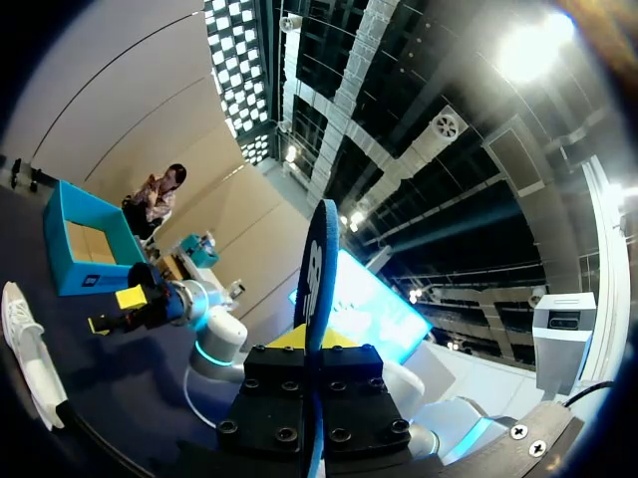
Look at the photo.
Relative to the camera, the spot at pixel (474, 116) sits at a depth of 9.2 feet.
The spot at pixel (460, 346) lies at roughly 21.6 feet from the camera.
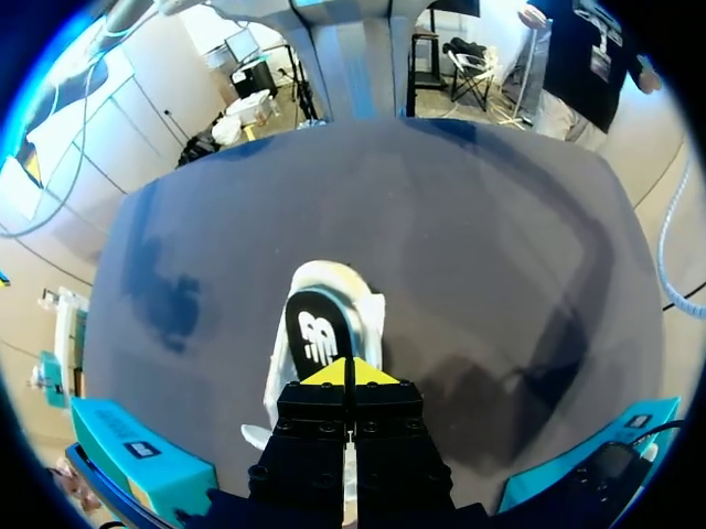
Relative to the camera, the spot at pixel (500, 174) sits at a depth of 1.1 feet.
The spot at pixel (206, 436) lies at roughly 0.7 feet from the camera.
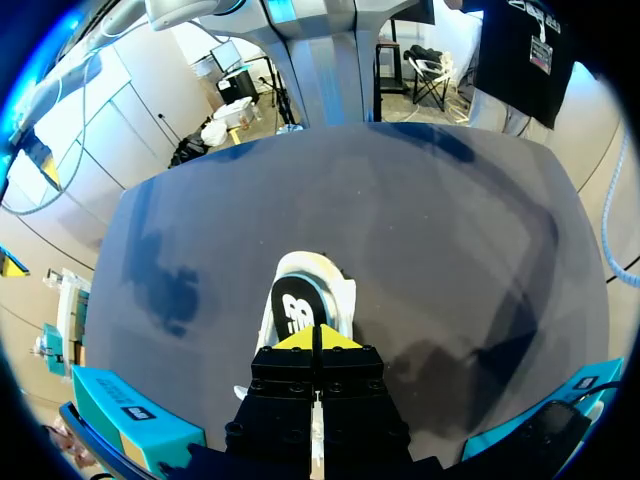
Relative to the camera, the spot at pixel (430, 329) sits at a depth of 0.8 feet.
The spot at pixel (378, 207) lies at roughly 1.1 feet from the camera.
